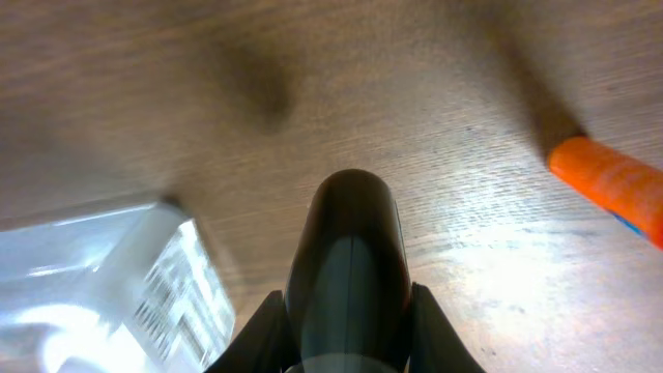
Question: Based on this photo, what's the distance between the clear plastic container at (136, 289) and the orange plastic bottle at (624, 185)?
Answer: Approx. 8.9 inches

